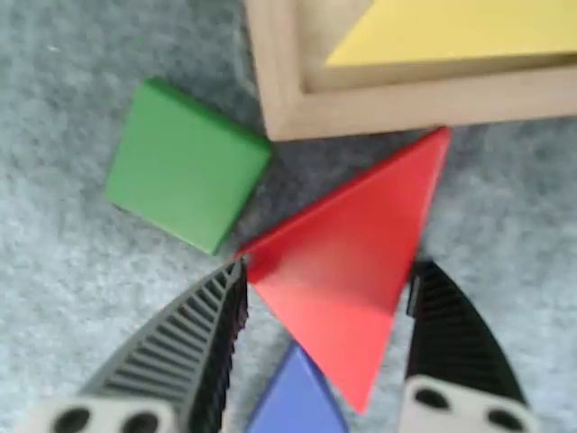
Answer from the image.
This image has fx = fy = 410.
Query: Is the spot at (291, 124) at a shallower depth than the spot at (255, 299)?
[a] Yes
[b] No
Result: a
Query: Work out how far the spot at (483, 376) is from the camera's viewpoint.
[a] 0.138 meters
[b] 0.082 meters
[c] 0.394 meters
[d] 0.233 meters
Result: b
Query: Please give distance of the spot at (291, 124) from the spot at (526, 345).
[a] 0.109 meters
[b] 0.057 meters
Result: a
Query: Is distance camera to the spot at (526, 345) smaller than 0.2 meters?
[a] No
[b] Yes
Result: b
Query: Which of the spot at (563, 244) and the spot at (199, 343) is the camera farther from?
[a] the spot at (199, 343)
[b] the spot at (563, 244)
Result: b
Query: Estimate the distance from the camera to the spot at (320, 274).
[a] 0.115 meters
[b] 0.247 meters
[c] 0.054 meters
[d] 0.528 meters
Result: a
